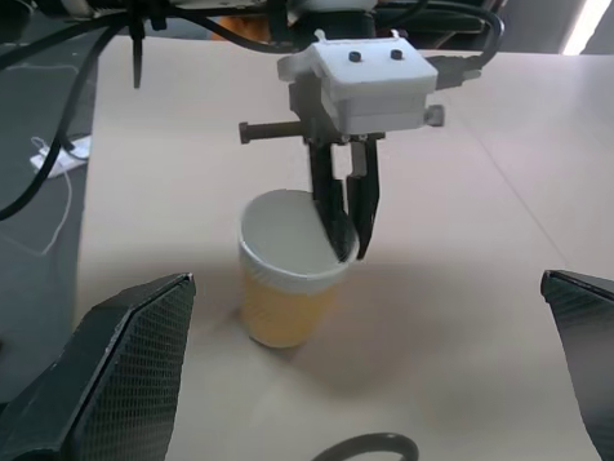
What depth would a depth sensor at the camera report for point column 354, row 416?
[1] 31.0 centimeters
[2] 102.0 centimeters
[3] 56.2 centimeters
[1] 31.0 centimeters
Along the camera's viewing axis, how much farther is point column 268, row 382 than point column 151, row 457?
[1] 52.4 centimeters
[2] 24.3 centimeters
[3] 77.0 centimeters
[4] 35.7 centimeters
[2] 24.3 centimeters
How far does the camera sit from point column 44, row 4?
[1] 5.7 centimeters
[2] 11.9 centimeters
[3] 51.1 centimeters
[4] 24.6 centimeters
[4] 24.6 centimeters
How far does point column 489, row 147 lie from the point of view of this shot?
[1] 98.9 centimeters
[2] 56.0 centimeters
[2] 56.0 centimeters
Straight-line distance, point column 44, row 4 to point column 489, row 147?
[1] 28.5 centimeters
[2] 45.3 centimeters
[2] 45.3 centimeters
